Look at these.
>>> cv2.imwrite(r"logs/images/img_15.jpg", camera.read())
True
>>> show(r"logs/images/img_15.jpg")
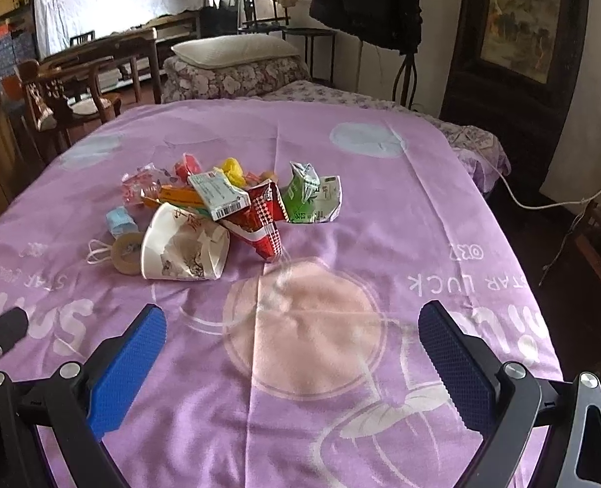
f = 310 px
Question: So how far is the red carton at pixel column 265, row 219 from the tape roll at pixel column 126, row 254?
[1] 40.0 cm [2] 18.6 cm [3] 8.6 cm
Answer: [2] 18.6 cm

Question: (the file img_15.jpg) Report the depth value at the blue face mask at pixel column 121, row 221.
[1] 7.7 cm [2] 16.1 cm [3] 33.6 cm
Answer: [3] 33.6 cm

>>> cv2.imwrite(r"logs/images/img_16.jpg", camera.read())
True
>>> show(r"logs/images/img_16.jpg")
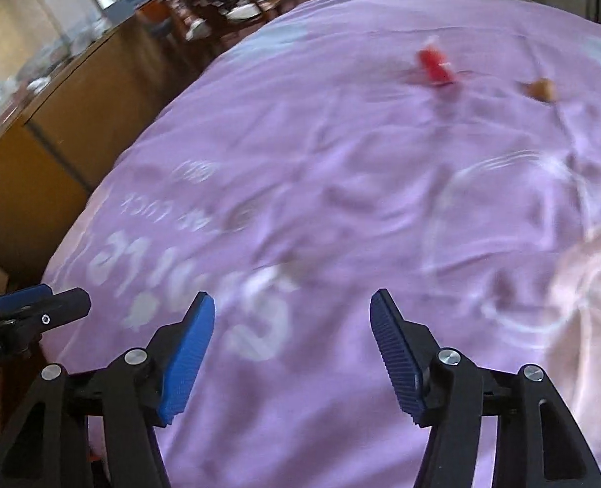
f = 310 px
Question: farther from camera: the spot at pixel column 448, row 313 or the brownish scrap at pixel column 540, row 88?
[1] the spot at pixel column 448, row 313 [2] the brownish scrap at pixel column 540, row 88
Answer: [2] the brownish scrap at pixel column 540, row 88

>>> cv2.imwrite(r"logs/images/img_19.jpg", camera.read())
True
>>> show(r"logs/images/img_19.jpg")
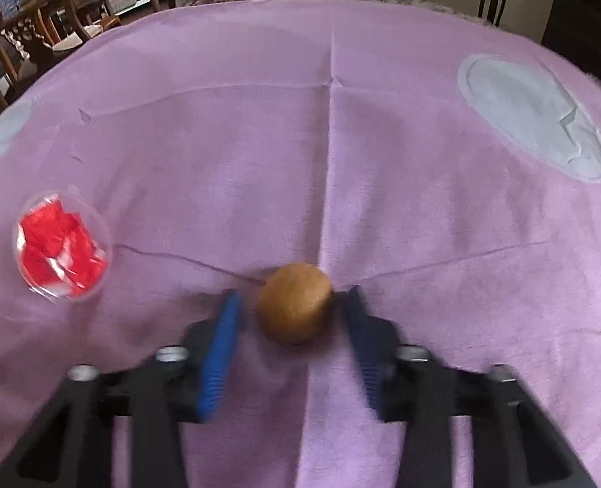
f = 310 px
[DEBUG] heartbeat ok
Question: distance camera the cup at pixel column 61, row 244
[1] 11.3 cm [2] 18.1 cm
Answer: [1] 11.3 cm

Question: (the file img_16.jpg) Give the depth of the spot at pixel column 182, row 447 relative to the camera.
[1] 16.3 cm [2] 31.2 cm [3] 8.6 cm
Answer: [1] 16.3 cm

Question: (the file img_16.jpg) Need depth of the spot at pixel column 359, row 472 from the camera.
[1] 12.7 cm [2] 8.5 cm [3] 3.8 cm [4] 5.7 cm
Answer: [1] 12.7 cm

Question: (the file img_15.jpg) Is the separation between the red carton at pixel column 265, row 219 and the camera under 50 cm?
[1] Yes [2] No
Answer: [1] Yes

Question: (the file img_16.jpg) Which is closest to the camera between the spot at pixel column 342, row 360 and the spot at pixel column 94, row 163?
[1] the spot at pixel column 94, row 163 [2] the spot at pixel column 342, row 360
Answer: [2] the spot at pixel column 342, row 360

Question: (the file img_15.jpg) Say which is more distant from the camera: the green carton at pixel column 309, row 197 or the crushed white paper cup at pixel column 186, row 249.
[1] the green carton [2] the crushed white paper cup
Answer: [1] the green carton

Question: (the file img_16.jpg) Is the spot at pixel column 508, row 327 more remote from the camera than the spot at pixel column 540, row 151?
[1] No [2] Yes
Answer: [1] No

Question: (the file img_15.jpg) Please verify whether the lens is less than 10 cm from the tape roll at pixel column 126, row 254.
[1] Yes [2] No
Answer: [2] No

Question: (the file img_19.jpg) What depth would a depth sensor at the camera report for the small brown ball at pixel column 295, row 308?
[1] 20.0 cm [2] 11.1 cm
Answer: [2] 11.1 cm

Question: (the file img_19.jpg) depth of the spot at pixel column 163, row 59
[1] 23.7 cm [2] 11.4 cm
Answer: [1] 23.7 cm

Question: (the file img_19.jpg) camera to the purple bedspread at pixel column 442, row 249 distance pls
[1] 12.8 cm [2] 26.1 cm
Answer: [1] 12.8 cm

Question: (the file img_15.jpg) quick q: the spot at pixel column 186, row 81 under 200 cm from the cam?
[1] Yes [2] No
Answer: [1] Yes

